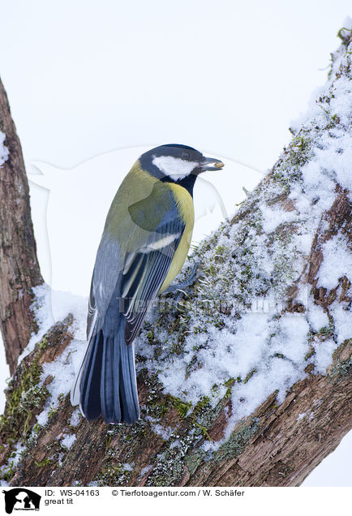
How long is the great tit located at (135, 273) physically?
~0.127 metres.
